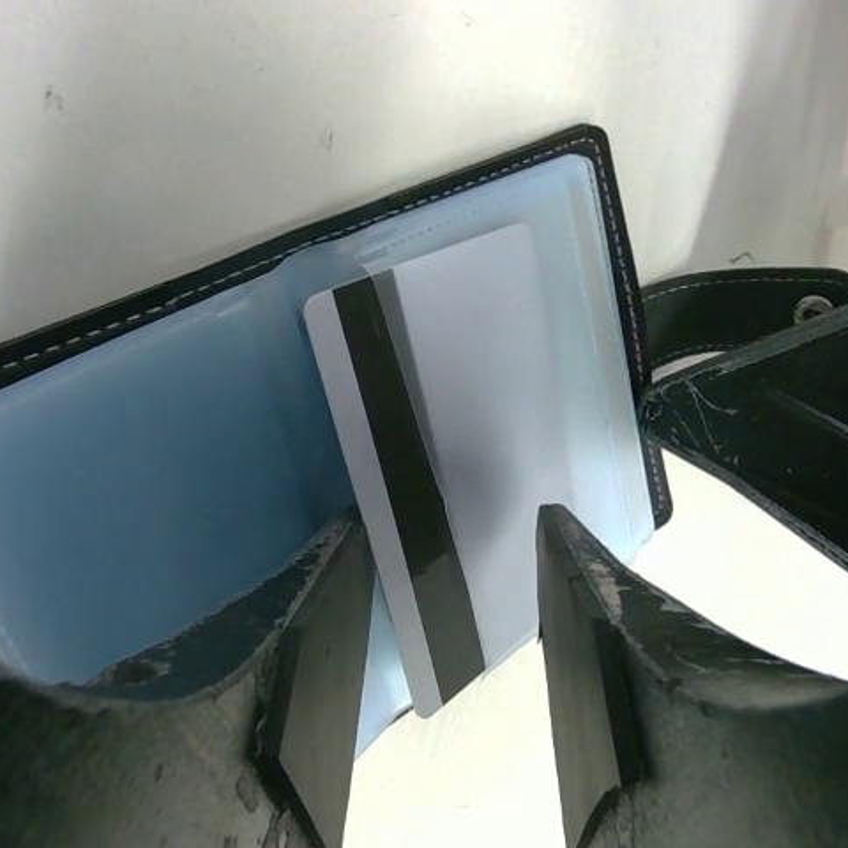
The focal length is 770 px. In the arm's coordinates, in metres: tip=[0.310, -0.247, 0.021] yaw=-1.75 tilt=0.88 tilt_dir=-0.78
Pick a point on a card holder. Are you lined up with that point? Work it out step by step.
Card holder: at (108, 442)
Spot straight below the gripper: (452, 521)
Error right in the picture ~ -0.060 m
Error up in the picture ~ 0.022 m
Picture right, in the arm's axes = (cos(yaw), sin(yaw)) = (cos(-1.75), sin(-1.75)) = (-0.178, -0.984)
Picture up, in the arm's axes = (-sin(yaw), cos(yaw)) = (0.984, -0.178)
Move = error right * picture right + error up * picture up = -0.060 * (-0.178, -0.984) + 0.022 * (0.984, -0.178) = (0.032, 0.055) m
Goal = tip + move = (0.310, -0.247) + (0.032, 0.055) = (0.342, -0.192) m
Length of the move = sqrt(0.032**2 + 0.055**2) = 0.064 m
Lined up (within 0.02 m)? 0.064 >= 0.02, so no
